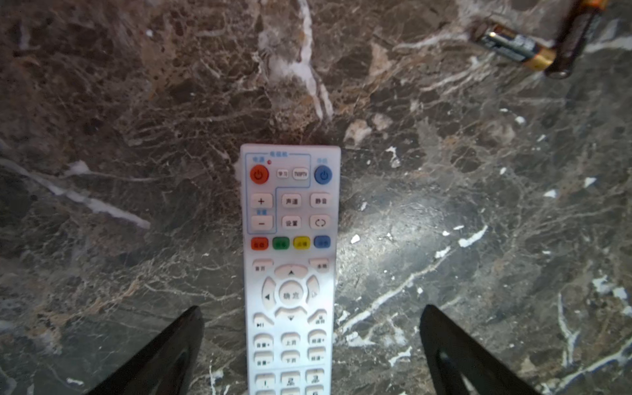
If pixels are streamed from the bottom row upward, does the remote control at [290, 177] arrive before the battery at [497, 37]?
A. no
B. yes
B
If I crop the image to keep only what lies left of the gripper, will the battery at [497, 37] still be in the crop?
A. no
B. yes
A
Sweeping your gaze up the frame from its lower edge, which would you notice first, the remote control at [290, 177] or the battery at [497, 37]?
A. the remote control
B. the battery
A
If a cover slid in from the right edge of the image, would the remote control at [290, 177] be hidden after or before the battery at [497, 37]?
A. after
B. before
A
